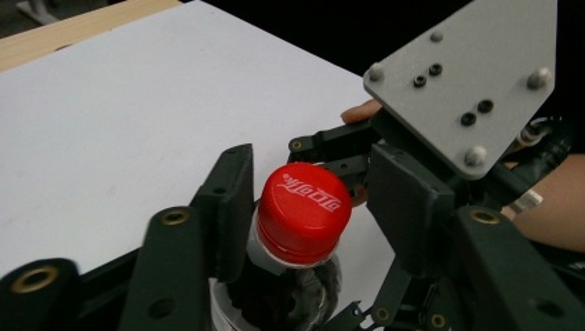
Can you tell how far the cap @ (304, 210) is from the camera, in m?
0.103 m
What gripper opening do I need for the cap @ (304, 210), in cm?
3.1 cm
